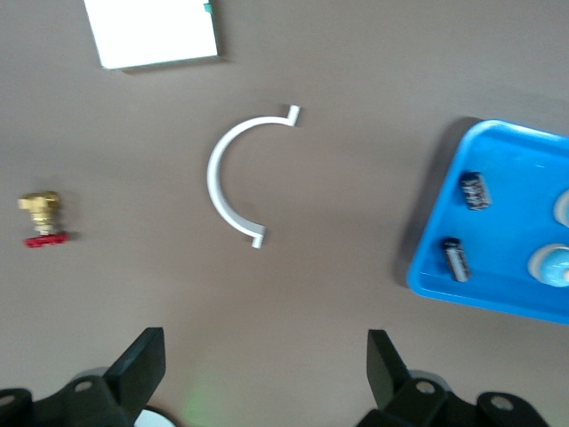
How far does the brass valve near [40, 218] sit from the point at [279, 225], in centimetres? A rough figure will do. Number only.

33

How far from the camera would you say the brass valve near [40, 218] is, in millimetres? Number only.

472

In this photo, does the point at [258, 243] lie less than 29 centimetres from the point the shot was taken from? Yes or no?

No

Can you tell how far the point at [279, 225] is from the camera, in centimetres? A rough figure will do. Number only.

50

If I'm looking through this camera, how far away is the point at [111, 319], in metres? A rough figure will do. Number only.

0.56

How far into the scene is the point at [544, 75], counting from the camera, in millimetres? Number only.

438

